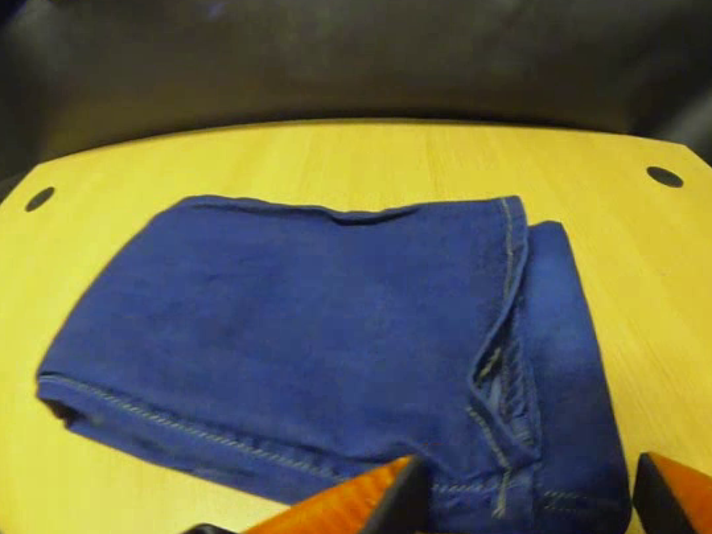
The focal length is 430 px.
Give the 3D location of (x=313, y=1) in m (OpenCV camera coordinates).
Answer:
(-0.076, -0.288, 0.344)

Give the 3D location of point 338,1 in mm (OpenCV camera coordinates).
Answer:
(-50, -284, 339)

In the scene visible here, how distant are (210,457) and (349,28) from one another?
396mm

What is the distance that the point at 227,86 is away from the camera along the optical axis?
43.2 centimetres

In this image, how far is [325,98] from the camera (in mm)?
417

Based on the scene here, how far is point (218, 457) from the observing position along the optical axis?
0.15 m

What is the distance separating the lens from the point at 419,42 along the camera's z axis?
34.9 cm

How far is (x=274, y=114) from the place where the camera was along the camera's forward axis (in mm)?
443

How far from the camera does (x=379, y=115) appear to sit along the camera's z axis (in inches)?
17.01

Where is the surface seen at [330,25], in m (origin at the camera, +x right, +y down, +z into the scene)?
(-0.052, -0.262, 0.358)

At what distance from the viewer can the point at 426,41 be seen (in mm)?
346

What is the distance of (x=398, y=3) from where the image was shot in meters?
0.33

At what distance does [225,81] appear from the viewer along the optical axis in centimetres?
42.8
